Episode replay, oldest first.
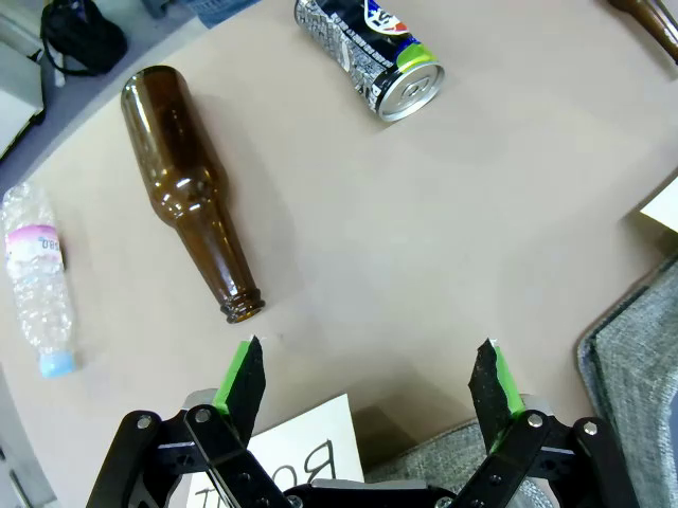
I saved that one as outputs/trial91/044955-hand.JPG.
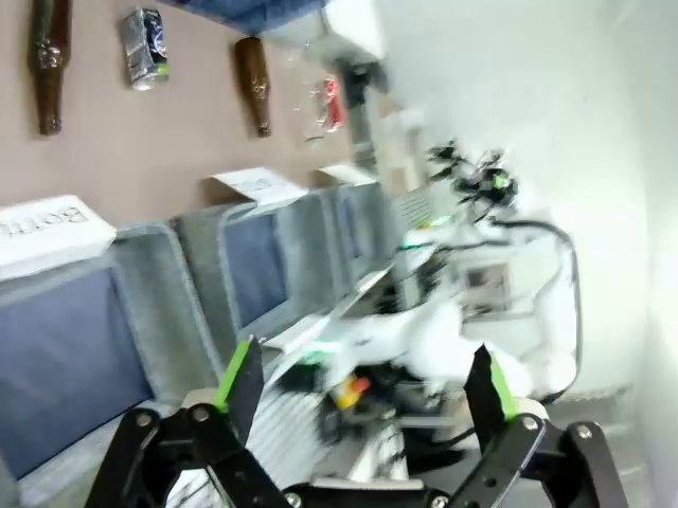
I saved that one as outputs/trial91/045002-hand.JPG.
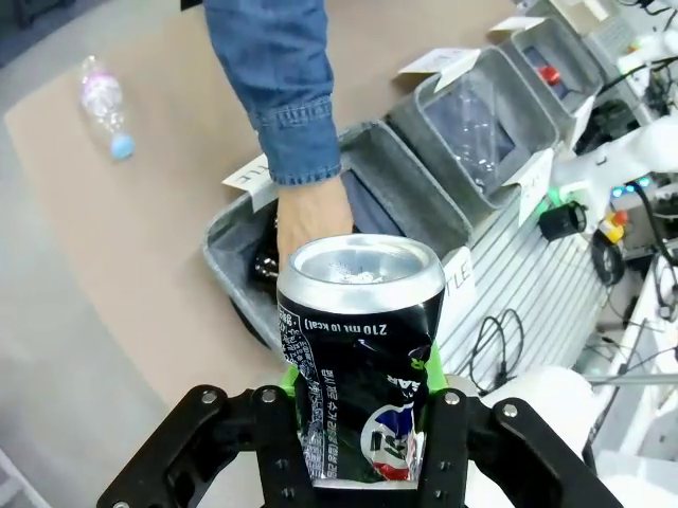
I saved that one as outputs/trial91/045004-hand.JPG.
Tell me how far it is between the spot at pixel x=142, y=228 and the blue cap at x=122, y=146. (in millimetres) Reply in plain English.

roughly 110 millimeters

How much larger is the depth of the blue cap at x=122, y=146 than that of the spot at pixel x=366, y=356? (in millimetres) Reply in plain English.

About 316 millimeters further away.

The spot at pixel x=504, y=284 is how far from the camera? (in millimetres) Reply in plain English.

808 millimeters from the camera.

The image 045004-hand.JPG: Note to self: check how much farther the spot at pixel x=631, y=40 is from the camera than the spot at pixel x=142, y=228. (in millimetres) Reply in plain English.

Around 1113 millimeters, I think.

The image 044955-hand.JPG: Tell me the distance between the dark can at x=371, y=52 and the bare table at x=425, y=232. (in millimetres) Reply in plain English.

It comes to 119 millimeters.

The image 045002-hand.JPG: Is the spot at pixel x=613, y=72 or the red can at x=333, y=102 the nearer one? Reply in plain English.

The red can at x=333, y=102.

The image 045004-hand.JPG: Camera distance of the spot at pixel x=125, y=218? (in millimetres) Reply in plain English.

447 millimeters, roughly.

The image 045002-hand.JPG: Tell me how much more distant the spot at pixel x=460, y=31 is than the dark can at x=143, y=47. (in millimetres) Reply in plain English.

The spot at pixel x=460, y=31 is farther by 2692 millimeters.

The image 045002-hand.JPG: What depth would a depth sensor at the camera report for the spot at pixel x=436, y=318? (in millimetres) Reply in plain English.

About 885 millimeters.

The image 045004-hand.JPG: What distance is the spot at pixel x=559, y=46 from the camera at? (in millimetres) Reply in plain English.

The depth is 762 millimeters.

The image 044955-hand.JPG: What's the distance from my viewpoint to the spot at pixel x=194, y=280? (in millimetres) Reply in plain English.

Estimated at 263 millimeters.

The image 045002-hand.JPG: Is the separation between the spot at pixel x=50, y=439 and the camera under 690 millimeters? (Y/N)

Y

